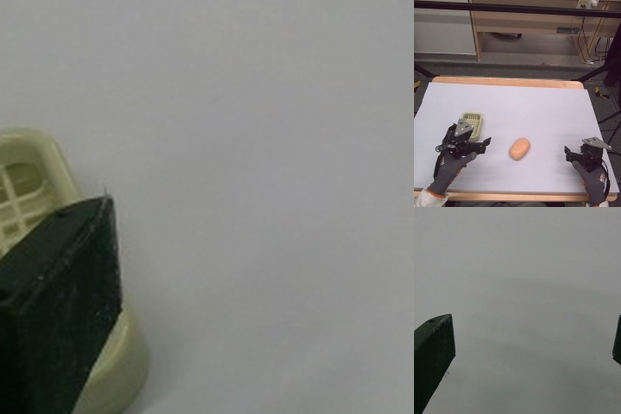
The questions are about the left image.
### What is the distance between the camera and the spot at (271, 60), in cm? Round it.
Around 30 centimetres.

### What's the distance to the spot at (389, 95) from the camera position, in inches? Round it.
That's 11 inches.

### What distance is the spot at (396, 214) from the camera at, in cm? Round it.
It's about 23 centimetres away.

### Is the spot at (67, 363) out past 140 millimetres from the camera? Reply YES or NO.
NO

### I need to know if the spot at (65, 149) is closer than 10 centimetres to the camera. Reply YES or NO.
NO

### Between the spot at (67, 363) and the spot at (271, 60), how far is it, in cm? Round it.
About 26 centimetres apart.

